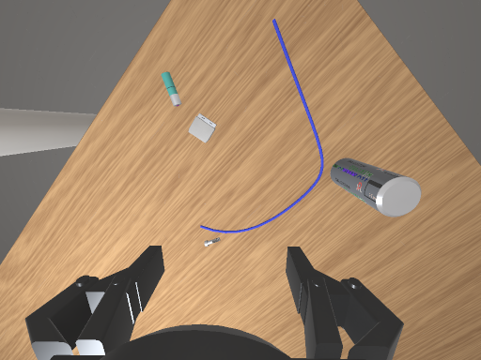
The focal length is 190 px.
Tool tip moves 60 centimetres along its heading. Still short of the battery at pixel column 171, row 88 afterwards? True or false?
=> false
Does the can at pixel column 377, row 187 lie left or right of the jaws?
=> right
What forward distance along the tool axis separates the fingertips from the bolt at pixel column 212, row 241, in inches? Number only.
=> 9.7
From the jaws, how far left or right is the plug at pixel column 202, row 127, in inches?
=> 2.3 to the left
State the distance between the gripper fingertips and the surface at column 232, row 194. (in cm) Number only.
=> 26.2
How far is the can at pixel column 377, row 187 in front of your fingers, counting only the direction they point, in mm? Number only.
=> 130
